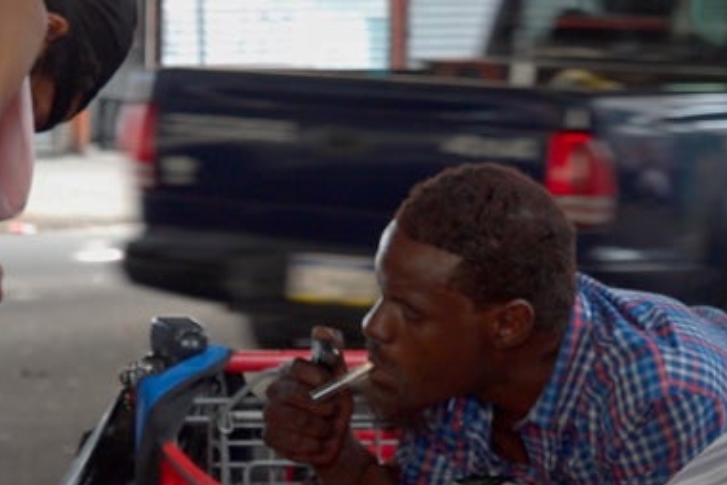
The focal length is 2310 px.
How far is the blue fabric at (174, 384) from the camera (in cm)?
335.5
